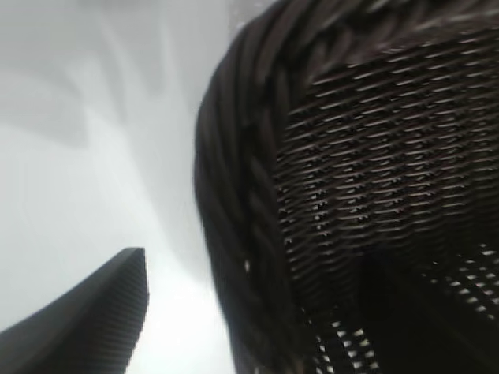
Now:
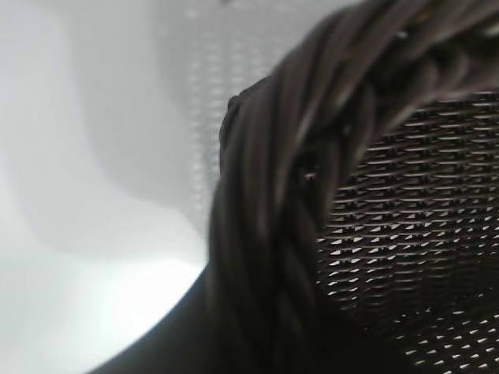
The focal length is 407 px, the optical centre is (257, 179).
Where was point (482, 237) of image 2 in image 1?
out of view
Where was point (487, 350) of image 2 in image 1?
out of view
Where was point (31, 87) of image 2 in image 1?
[181, 83]
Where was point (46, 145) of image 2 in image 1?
[173, 139]
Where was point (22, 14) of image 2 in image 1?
[196, 16]
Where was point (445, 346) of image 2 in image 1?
out of view
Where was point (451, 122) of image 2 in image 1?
out of view
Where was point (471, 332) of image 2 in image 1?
out of view
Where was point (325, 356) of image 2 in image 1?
on the gripper
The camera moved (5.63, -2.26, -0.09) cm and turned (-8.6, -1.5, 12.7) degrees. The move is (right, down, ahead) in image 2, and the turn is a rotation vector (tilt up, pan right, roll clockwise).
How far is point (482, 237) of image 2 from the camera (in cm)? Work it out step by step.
In image 1: out of view, so can't triangulate
Depth: about 24.1 cm
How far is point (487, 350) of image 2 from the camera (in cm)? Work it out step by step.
In image 1: out of view, so can't triangulate
Depth: about 22.8 cm
